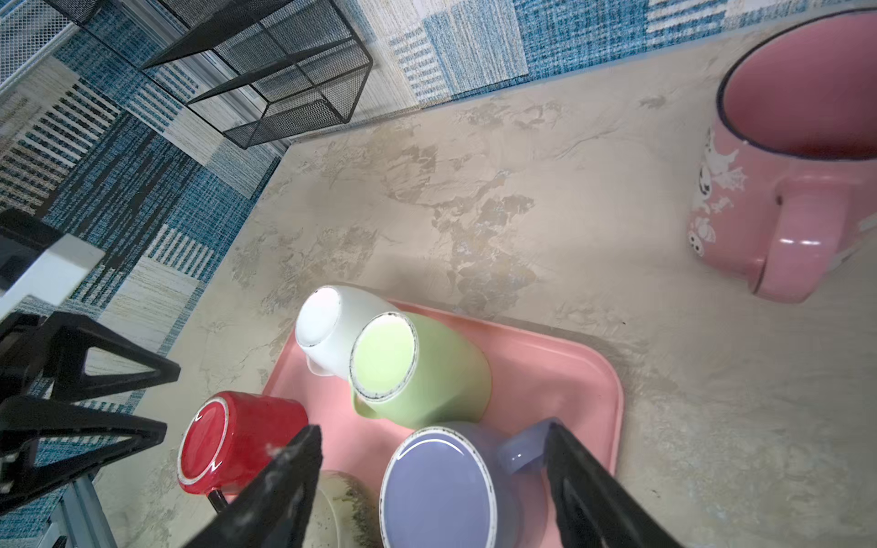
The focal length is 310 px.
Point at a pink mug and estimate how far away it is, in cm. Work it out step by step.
Position in the image: (782, 165)
Endpoints: (781, 31), (781, 302)
Size in the image = 302 − 31 = 271 px
Actual size ≈ 13.0 cm
Depth = focal length × actual size ÷ size in the image = 310 × 13.0 ÷ 271 = 14.9 cm
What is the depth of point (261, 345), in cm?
45.6
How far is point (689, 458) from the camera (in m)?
0.193
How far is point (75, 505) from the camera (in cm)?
50.9
